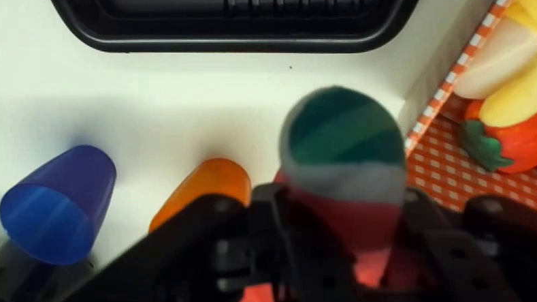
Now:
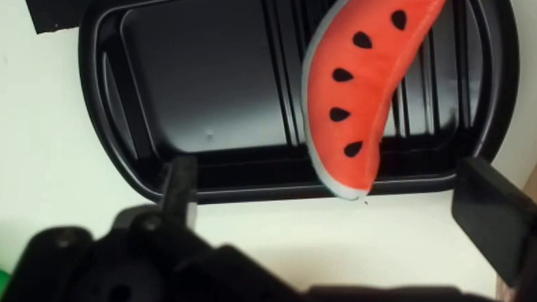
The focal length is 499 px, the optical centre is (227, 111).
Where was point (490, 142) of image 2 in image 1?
[404, 5]
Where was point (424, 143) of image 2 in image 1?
[348, 11]
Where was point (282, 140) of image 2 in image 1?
[220, 0]
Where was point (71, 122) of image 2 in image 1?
out of view
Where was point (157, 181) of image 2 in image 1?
[97, 28]
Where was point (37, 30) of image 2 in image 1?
out of view
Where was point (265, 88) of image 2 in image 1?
out of view
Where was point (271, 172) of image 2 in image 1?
[205, 26]
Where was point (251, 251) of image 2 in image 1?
[181, 110]
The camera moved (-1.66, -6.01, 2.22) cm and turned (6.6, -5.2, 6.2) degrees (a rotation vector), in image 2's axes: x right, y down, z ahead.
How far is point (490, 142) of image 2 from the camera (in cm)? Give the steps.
Same point in image 1: (404, 5)
Lens distortion: small
With the camera's turn undone = (404, 5) rotated by (-6.6, 5.2, -6.2) degrees = (443, 40)
Disparity in y = 40 - 142 = -102 px
Pixels from centre = 40 - 111 = -71 px
Depth = (focal length * move down - pixels from centre * move ahead) / disparity = (499 * (-6.01) - (-71) * 2.22) / (-102) = (-2998.99 - (-157.62)) / (-102) = -2841.37 / (-102) = 27.9 cm
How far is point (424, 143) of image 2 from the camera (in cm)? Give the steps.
Same point in image 1: (348, 11)
Lens distortion: small
With the camera's turn undone = (348, 11) rotated by (-6.6, 5.2, -6.2) degrees = (386, 53)
Disparity in y = 53 - 143 = -90 px
Pixels from centre = 53 - 111 = -58 px
Depth = (focal length * move down - pixels from centre * move ahead) / disparity = (499 * (-6.01) - (-58) * 2.22) / (-90) = (-2998.99 - (-128.76)) / (-90) = -2870.23 / (-90) = 31.9 cm
